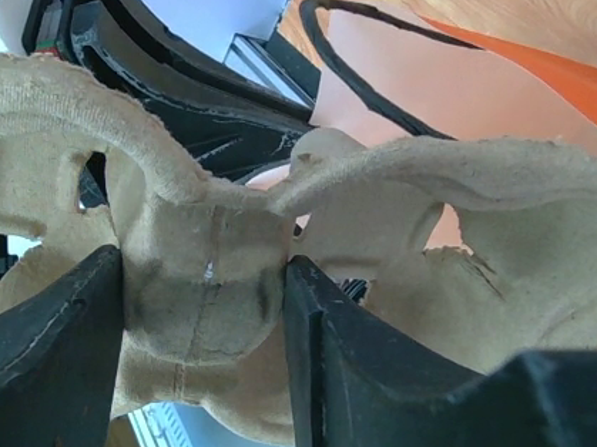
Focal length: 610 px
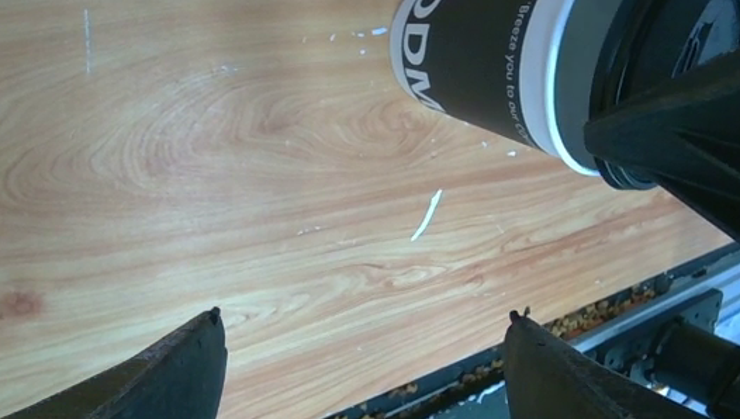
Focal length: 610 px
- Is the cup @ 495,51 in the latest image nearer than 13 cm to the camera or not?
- No.
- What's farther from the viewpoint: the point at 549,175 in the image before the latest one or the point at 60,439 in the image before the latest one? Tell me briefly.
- I think the point at 549,175 in the image before the latest one.
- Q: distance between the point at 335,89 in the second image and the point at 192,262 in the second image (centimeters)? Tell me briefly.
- It comes to 10.5 cm.
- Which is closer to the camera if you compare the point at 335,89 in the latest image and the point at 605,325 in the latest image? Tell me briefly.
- The point at 335,89 in the latest image.
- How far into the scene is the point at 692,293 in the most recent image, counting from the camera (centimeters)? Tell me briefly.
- The camera is 58.9 cm from the point at 692,293 in the most recent image.
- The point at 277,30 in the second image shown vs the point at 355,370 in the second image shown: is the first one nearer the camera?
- Yes.
